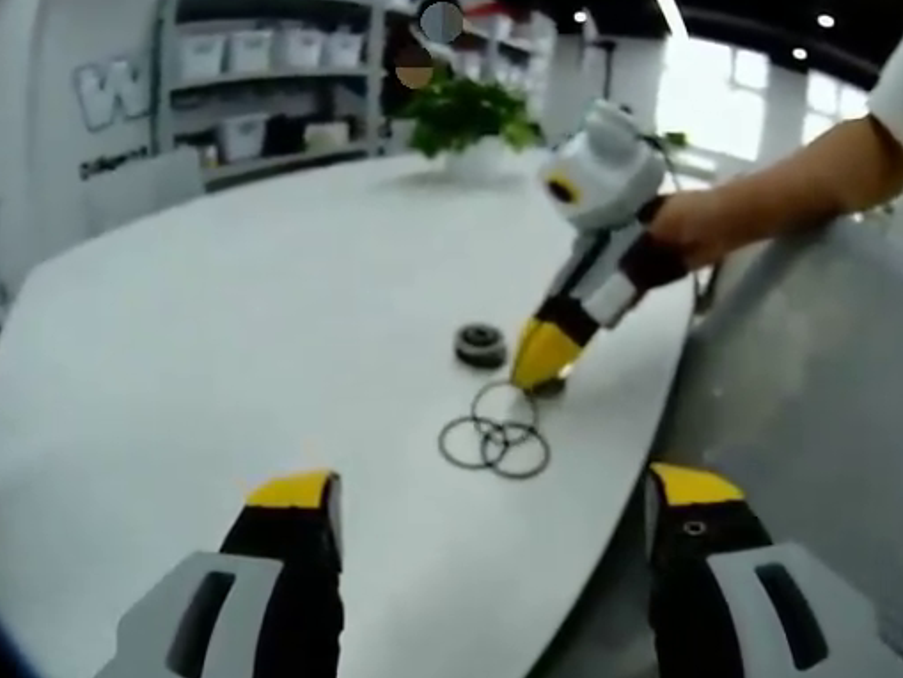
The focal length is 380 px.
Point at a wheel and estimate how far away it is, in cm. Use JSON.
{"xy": [478, 345], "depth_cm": 29.9}
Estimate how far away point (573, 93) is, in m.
4.51
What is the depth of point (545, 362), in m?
0.24
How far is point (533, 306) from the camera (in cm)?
39.6
